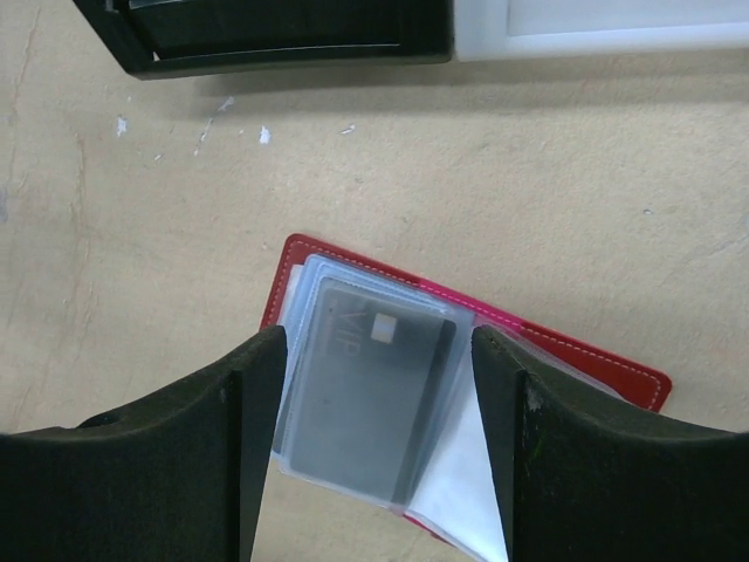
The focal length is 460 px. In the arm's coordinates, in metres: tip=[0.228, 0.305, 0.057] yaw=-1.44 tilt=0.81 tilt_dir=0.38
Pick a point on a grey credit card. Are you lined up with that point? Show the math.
Grey credit card: at (376, 351)
Going straight down, the gripper lands at: (399, 318)
Error right in the picture ≈ -0.010 m
Error up in the picture ≈ -0.015 m
Picture right, in the arm's axes = (cos(yaw), sin(yaw)) = (cos(-1.44), sin(-1.44)) = (0.130, -0.991)
Picture up, in the arm's axes = (-sin(yaw), cos(yaw)) = (0.991, 0.130)
Move = error right · picture right + error up · picture up = -0.010 · (0.130, -0.991) + (-0.015) · (0.991, 0.130) = (-0.016, 0.008) m
Goal = tip + move = (0.228, 0.305) + (-0.016, 0.008) = (0.212, 0.313) m
Length of the move = √((-0.016)² + 0.008²) = 0.018 m
Lined up (within 0.02 m)? 0.018 < 0.02, so yes
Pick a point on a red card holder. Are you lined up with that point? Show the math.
Red card holder: at (640, 385)
Going straight down, the gripper lands at: (399, 318)
Error right in the picture ≈ 0.091 m
Error up in the picture ≈ -0.026 m
Picture right, in the arm's axes = (cos(yaw), sin(yaw)) = (cos(-1.44), sin(-1.44)) = (0.130, -0.991)
Picture up, in the arm's axes = (-sin(yaw), cos(yaw)) = (0.991, 0.130)
Move = error right · picture right + error up · picture up = 0.091 · (0.130, -0.991) + (-0.026) · (0.991, 0.130) = (-0.014, -0.094) m
Goal = tip + move = (0.228, 0.305) + (-0.014, -0.094) = (0.214, 0.211) m
Length of the move = √((-0.014)² + (-0.094)²) = 0.095 m
Lined up (within 0.02 m)? 0.095 ≥ 0.02, so no
